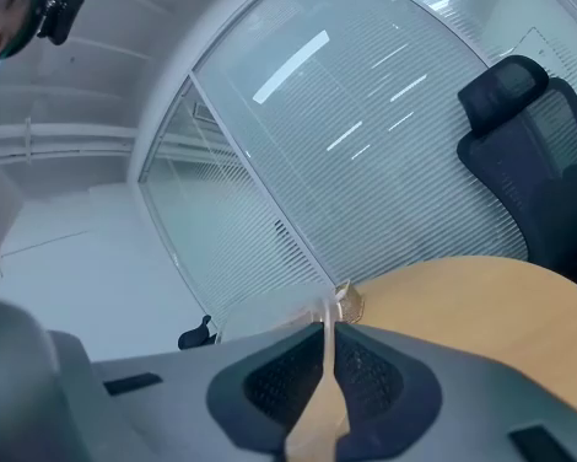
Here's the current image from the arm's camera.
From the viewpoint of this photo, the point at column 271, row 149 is 84.4 centimetres away.
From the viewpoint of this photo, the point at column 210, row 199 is 111.7 centimetres away.
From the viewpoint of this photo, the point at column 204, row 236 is 121.8 centimetres away.
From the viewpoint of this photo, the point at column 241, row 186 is 97.4 centimetres away.
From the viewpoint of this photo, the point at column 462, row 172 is 47.4 centimetres away.
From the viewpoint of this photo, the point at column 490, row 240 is 45.0 centimetres away.
